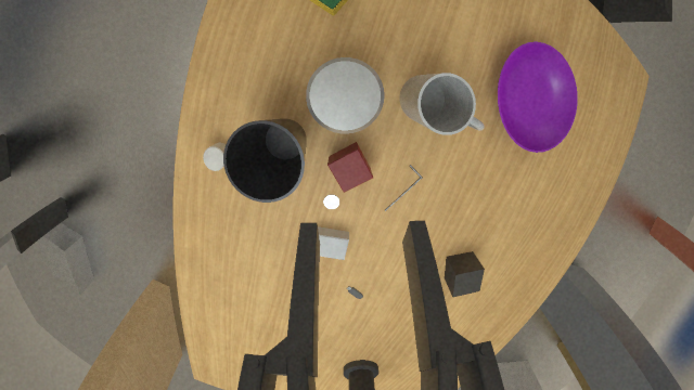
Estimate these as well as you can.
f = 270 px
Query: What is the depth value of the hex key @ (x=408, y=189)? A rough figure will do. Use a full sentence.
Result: The camera's distance to the hex key @ (x=408, y=189) comes out to 39 centimeters.
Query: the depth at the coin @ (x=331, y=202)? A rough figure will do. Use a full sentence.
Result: From the lens, the coin @ (x=331, y=202) is about 40 centimeters away.
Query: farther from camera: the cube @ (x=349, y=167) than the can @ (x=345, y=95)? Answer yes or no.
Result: Yes.
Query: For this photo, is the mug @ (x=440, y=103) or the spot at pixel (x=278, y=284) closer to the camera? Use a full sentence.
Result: In the comparison between the mug @ (x=440, y=103) and the spot at pixel (x=278, y=284), the closer to the camera is the mug @ (x=440, y=103).
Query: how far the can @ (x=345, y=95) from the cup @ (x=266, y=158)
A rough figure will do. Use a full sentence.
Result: The can @ (x=345, y=95) and the cup @ (x=266, y=158) sit about 16 centimeters from each other.
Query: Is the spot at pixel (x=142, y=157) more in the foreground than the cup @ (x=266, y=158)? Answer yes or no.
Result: No.
